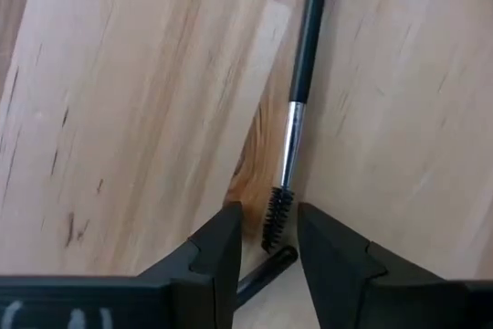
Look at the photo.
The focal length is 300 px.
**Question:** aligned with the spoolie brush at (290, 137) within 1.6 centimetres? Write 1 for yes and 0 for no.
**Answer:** 0

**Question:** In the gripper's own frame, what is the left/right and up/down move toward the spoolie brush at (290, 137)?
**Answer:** right: 0.5 centimetres, up: 2.9 centimetres

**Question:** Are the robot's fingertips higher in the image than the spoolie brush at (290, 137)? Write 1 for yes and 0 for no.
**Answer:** 0

